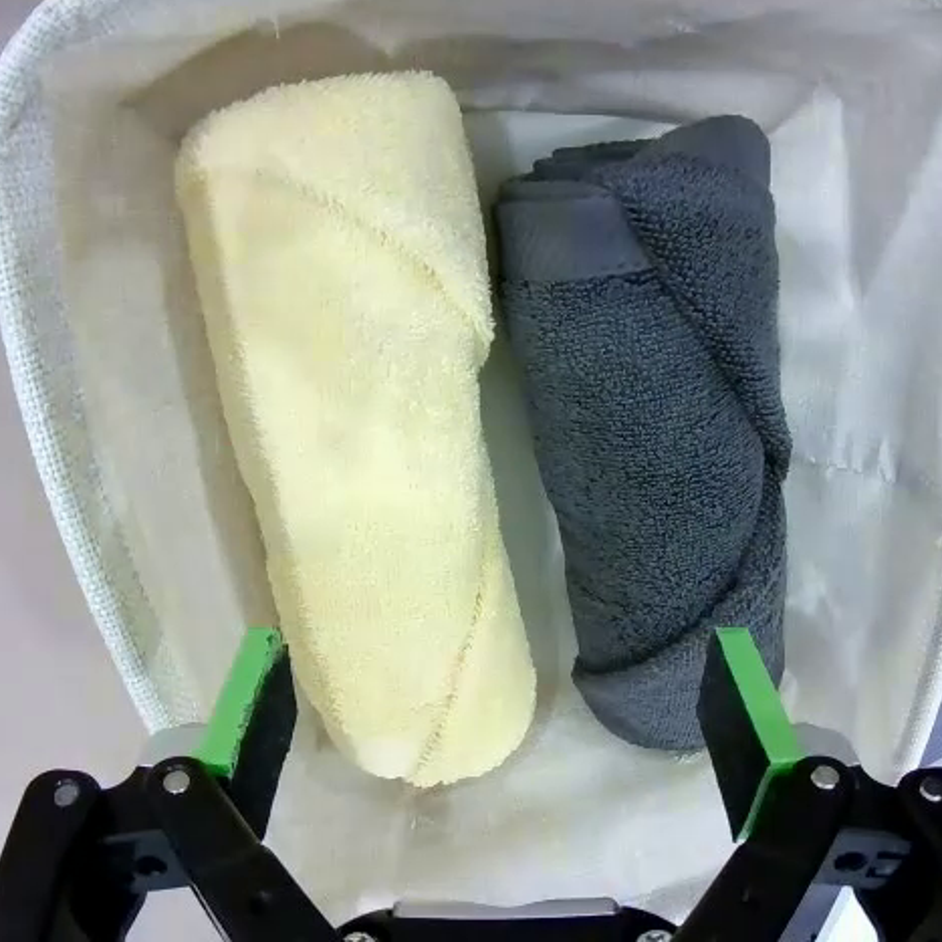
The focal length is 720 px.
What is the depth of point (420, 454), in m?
0.177
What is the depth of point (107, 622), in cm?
12.4
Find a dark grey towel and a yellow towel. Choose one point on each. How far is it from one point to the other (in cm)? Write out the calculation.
Dark grey towel: at (638, 245), depth ≈ 16.6 cm
Yellow towel: at (329, 204), depth ≈ 15.0 cm
Difference in the image plane ≈ 7.1 cm
Depth difference = 16.6 - 15.0 = 1.6 cm
Straight-line distance = √(difference in the image plane² + depth difference²) = √(7.1² + 1.6²) = 7.3 cm
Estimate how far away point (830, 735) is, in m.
0.102
